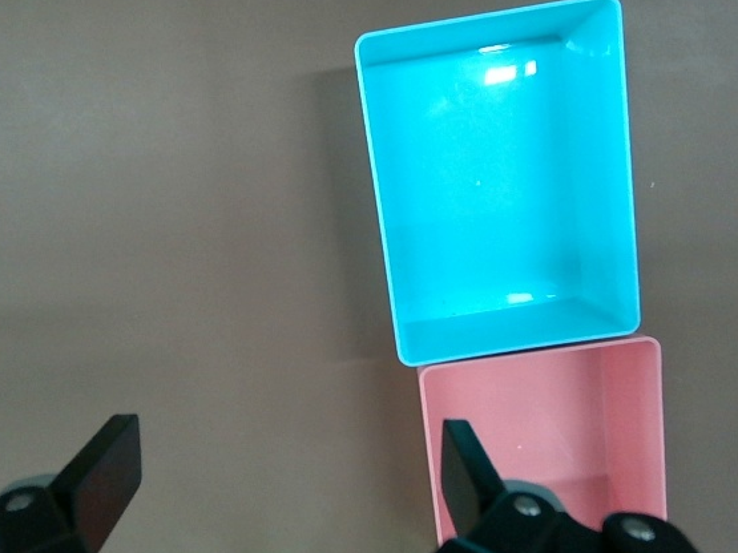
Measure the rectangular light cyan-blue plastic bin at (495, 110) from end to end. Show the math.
Physical size ≈ 32.3 cm
Edges: (485, 15), (533, 347)
Size in the image = √((533 − 485)² + (347 − 15)²) = 335 px
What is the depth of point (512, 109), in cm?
56.5
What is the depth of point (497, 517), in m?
0.102
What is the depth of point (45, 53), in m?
0.562
